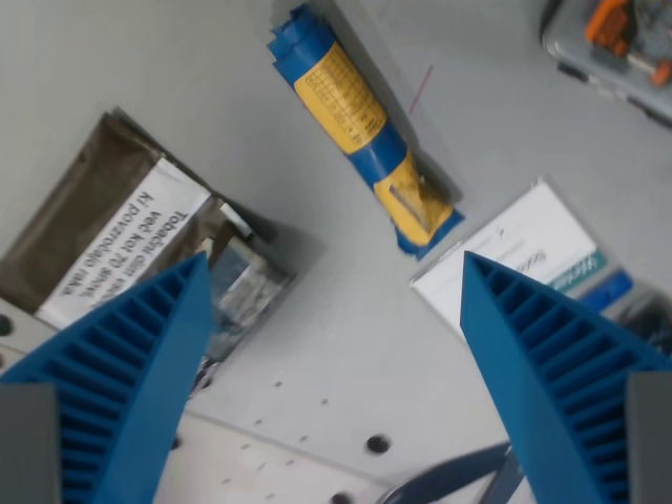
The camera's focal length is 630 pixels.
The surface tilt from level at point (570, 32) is 12 degrees.
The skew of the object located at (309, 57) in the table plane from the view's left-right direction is 54 degrees.
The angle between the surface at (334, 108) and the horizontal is 20 degrees.
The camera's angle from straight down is 24 degrees.
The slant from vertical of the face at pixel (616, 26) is 86 degrees.
